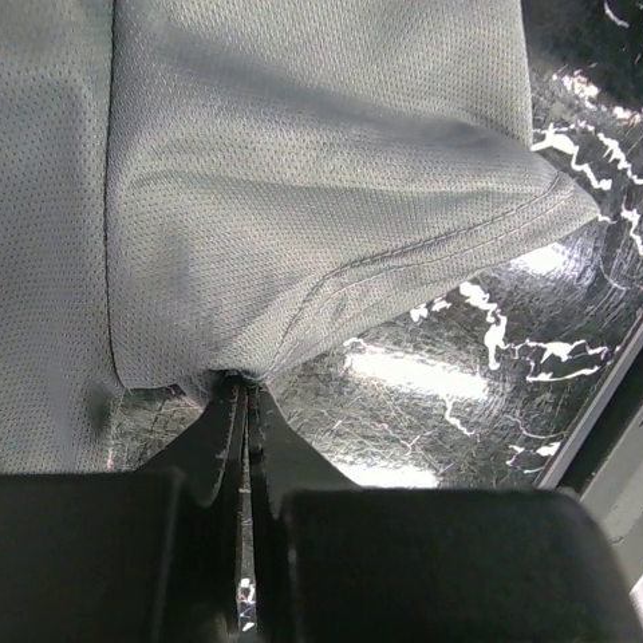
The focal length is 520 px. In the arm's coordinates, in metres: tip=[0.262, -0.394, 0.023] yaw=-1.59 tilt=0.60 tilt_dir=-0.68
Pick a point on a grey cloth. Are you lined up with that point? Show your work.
Grey cloth: pixel (281, 173)
Where the gripper would land, going straight down: (241, 385)
Error right in the picture ≈ 0.005 m
Error up in the picture ≈ 0.061 m
Picture right, in the arm's axes = (cos(yaw), sin(yaw)) = (cos(-1.59), sin(-1.59)) = (-0.019, -1.000)
Picture up, in the arm's axes = (-sin(yaw), cos(yaw)) = (1.000, -0.019)
Move = error right × picture right + error up × picture up = 0.005 × (-0.019, -1.000) + 0.061 × (1.000, -0.019) = (0.061, -0.006) m
Target = tip + move = (0.262, -0.394) + (0.061, -0.006) = (0.323, -0.400) m
Distance to move = √(0.061² + (-0.006)²) = 0.061 m
Lined up (within 0.02 m)? 0.061 ≥ 0.02, so no
